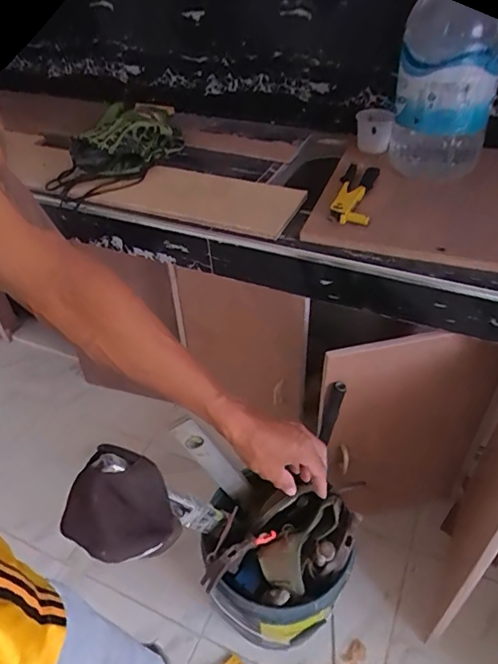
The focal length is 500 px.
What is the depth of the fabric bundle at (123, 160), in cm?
109.4
